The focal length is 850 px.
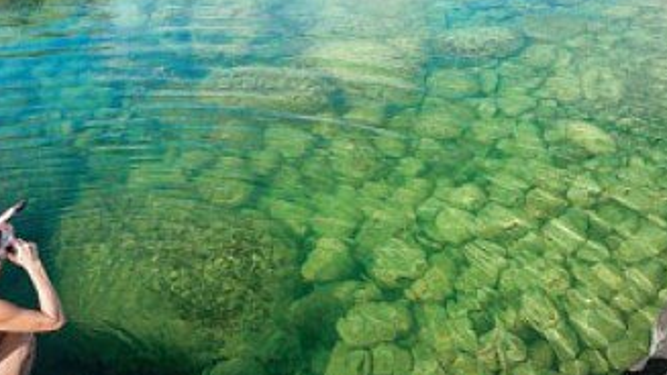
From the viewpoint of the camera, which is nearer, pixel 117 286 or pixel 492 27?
pixel 117 286

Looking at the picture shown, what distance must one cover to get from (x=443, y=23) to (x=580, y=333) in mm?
8350

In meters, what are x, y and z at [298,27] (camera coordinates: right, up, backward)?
(-0.59, 2.81, -14.83)

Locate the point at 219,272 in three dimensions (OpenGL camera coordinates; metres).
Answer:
(-1.08, -0.79, -8.56)

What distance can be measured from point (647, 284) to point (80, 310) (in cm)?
529

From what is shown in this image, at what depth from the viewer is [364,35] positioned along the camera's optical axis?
14.3m

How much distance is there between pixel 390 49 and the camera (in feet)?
44.9

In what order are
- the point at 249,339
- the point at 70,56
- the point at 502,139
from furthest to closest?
the point at 70,56 → the point at 502,139 → the point at 249,339

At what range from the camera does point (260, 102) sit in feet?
39.0

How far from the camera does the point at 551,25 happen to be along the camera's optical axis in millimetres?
14540

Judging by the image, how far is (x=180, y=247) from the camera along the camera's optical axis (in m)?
8.93

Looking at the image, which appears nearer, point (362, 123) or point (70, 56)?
point (362, 123)

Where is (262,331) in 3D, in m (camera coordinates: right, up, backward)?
(-0.60, -1.24, -7.82)

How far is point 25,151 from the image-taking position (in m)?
10.8

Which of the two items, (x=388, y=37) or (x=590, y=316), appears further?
(x=388, y=37)

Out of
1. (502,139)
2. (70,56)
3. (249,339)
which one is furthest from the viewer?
(70,56)

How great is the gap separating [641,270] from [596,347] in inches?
49.9

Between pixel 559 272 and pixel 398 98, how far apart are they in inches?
169

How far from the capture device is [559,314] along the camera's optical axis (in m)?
7.87

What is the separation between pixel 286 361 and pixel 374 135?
4.16 meters

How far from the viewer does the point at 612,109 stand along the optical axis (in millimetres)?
11333

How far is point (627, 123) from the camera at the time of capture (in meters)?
10.9

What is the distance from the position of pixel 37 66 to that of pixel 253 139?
4.48 metres
